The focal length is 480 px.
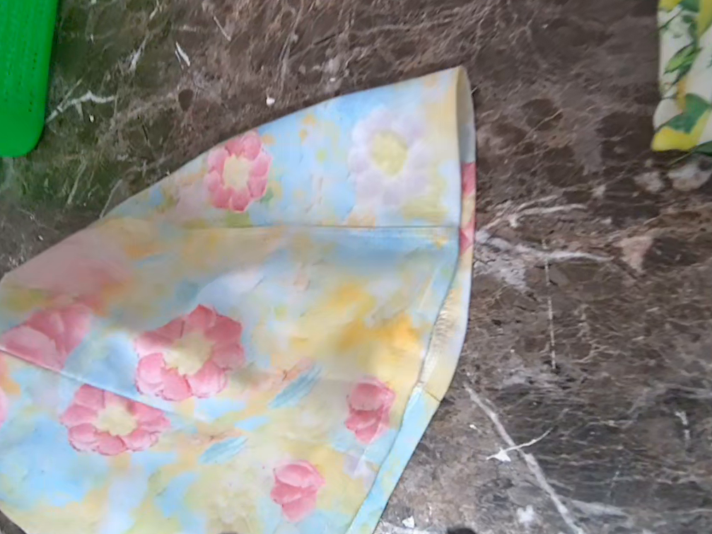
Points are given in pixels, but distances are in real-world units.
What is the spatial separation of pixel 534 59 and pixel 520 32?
0.016 meters

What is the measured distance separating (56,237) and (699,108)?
48.3 cm

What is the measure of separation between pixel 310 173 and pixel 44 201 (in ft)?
1.057

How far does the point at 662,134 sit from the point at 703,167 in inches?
1.13

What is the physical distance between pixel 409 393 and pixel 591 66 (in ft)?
0.569

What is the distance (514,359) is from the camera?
23.4 centimetres

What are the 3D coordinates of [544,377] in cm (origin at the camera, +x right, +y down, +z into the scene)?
(8.9, 5.0, 22.7)

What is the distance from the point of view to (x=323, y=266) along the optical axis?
25.8 cm

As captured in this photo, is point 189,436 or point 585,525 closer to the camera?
point 585,525

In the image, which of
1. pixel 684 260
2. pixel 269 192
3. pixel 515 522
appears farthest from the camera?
pixel 269 192

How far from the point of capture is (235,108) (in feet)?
1.124

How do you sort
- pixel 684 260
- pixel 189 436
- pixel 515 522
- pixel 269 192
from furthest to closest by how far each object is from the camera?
pixel 269 192, pixel 189 436, pixel 515 522, pixel 684 260

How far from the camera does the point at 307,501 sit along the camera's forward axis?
0.258 m

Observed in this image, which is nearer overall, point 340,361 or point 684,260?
point 684,260

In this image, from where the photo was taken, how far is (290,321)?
0.249 meters

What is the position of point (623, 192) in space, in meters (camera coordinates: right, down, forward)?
(0.121, -0.031, 0.219)

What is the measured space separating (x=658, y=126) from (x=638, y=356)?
0.092m

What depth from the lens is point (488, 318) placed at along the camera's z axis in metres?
0.242

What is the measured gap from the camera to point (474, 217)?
24.9cm

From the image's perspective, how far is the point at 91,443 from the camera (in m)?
0.251

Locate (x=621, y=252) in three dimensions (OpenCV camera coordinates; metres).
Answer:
(0.119, -0.005, 0.217)

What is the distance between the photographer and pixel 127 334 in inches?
9.45
